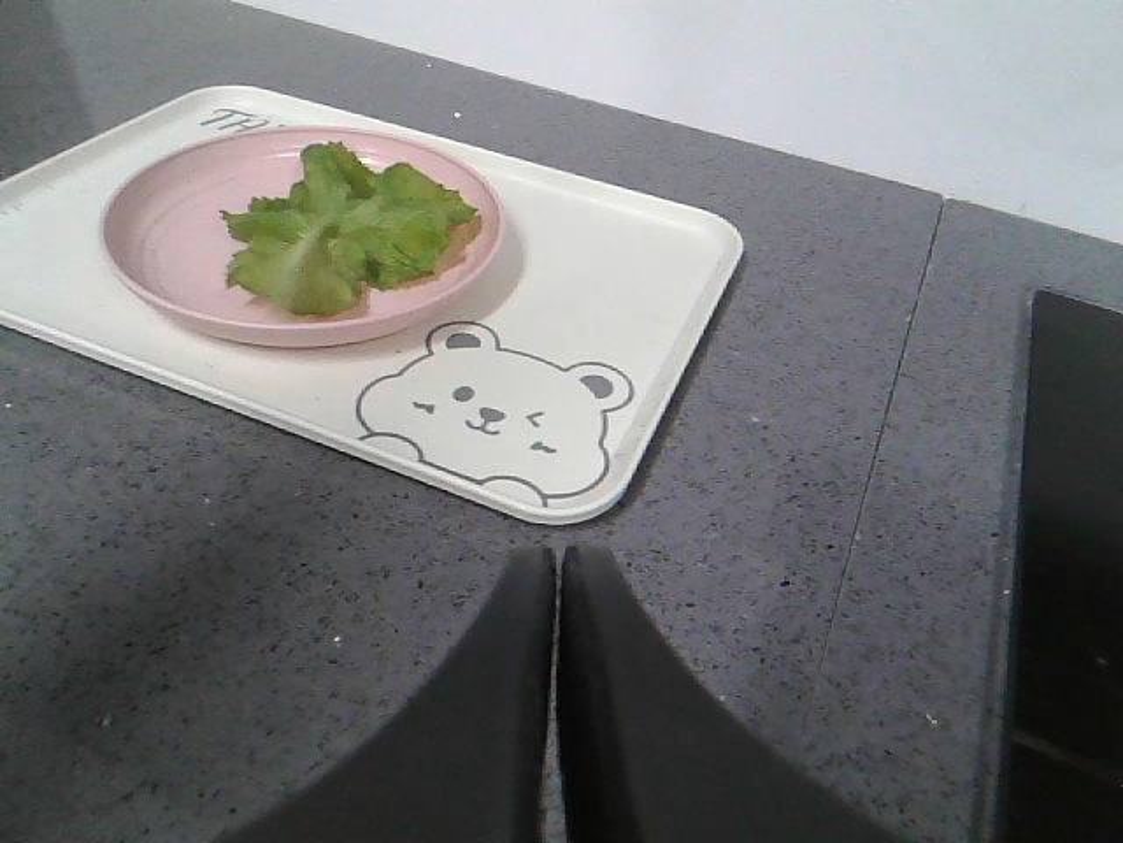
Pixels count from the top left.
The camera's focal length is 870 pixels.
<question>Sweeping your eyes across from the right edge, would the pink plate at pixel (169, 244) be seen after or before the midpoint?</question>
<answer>after</answer>
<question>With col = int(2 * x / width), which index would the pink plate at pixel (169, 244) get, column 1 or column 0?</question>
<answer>column 0</answer>
